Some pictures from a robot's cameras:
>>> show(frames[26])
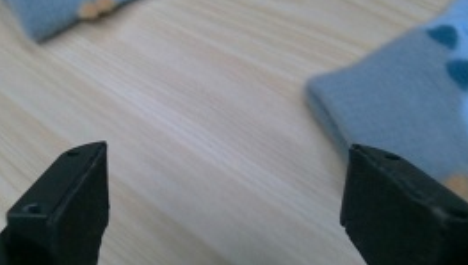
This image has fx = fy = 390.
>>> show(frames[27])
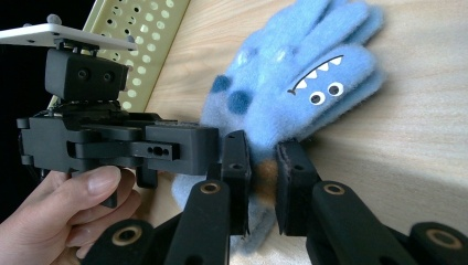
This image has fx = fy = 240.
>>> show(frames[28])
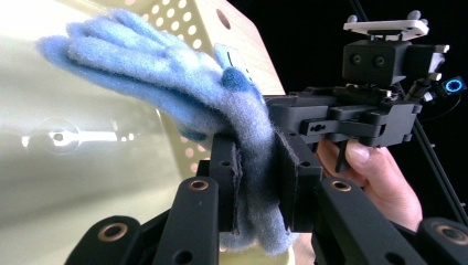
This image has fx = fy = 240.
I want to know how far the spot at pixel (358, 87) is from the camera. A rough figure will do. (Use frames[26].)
0.16 m
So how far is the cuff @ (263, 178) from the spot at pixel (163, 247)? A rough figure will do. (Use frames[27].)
0.04 m
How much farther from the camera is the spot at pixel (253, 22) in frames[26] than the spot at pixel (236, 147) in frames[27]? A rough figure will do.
0.11 m
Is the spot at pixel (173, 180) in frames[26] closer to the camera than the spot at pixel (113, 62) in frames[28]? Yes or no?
no
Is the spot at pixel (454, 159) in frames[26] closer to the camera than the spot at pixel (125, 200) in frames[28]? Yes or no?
yes
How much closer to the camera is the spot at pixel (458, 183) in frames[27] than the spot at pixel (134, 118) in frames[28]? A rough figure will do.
0.15 m
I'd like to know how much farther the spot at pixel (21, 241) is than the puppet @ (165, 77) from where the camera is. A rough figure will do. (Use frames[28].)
0.04 m
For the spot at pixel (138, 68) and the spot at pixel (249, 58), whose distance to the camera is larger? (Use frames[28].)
the spot at pixel (249, 58)
